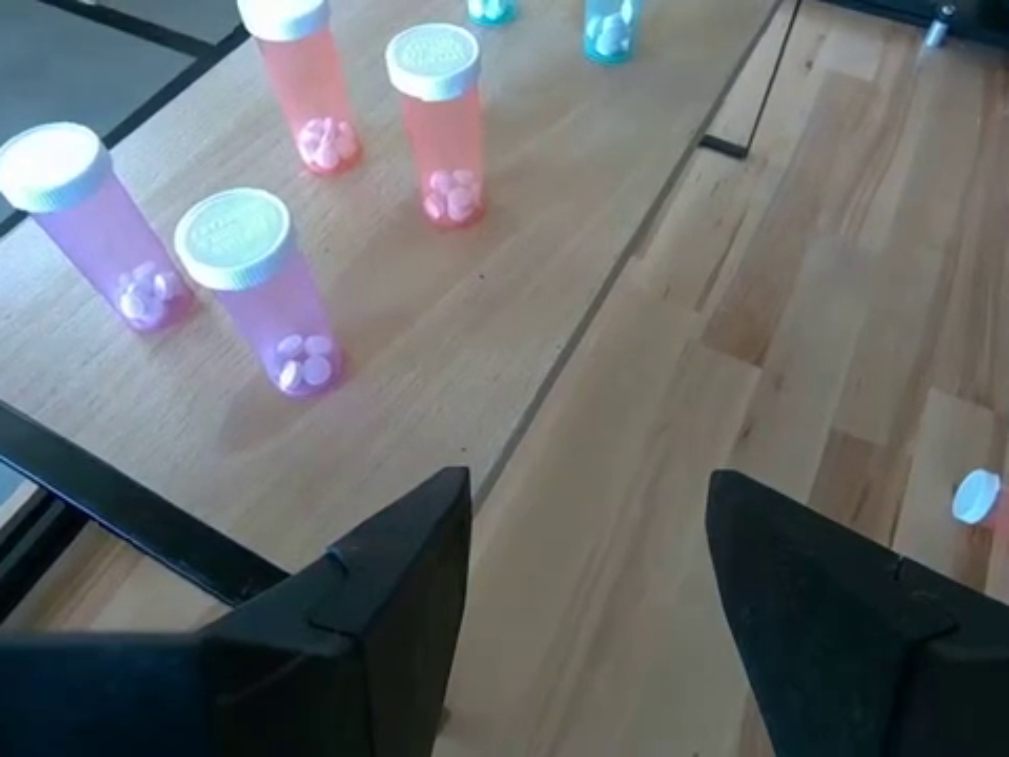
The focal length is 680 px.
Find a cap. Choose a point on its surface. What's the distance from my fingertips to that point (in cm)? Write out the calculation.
Where the fingertips would meet: at (603, 503), depth ≈ 11.0 cm
Cap: at (436, 49), depth ≈ 19.3 cm
Forward = object depth − fingertip depth = 19.3 − 11.0 = 8.3 cm
Right of the fingertips ≈ -4.0 cm
Down from the fingertips ≈ -11.4 cm
Total distance = √(forward² + right² + down²) = √(8.3² + (-4.0)² + (-11.4)²) = 14.7 cm
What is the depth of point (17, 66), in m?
1.924
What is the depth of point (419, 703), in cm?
7.5
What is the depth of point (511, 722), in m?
0.291
